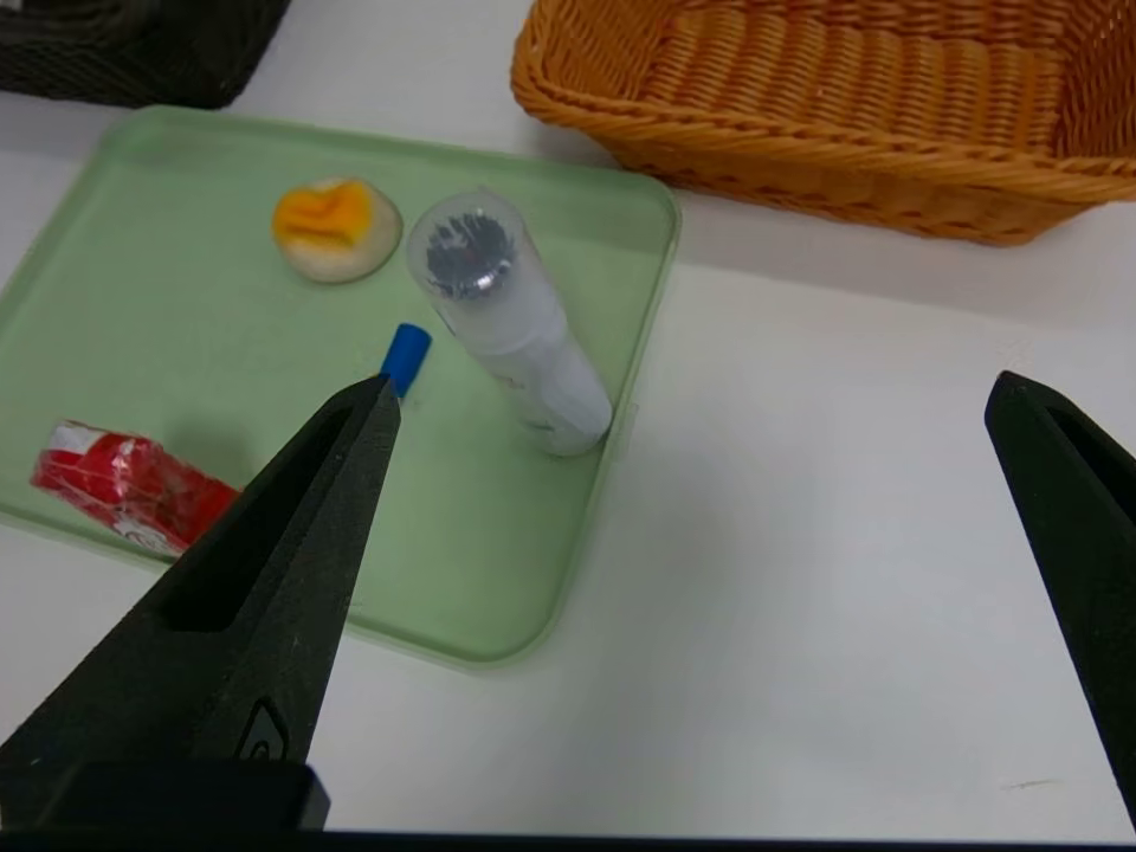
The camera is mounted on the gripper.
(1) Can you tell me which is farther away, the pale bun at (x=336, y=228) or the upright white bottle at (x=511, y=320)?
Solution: the pale bun
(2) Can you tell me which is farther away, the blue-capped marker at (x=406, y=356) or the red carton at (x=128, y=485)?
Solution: the blue-capped marker
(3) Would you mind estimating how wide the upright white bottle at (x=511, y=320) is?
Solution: about 1.5 inches
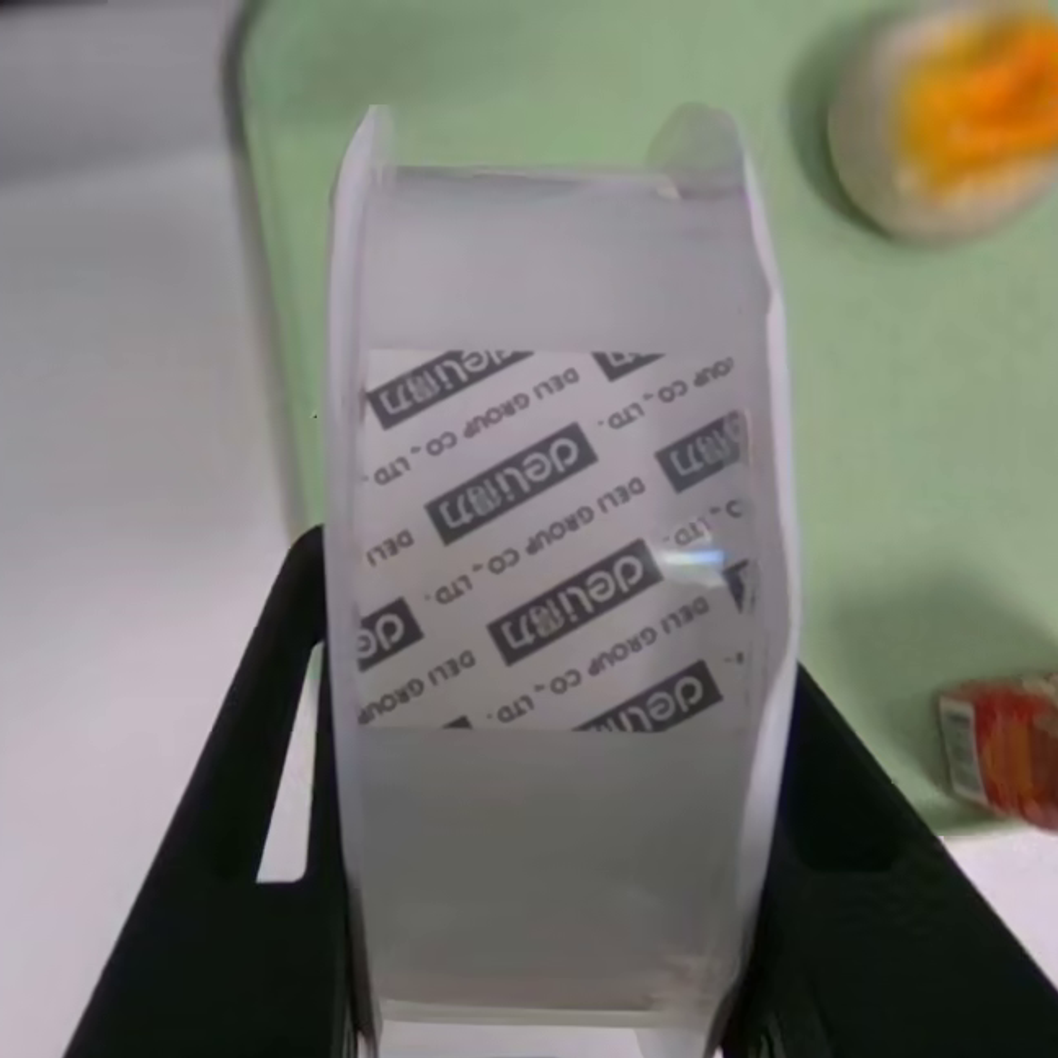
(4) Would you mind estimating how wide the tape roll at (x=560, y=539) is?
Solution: about 1.4 inches
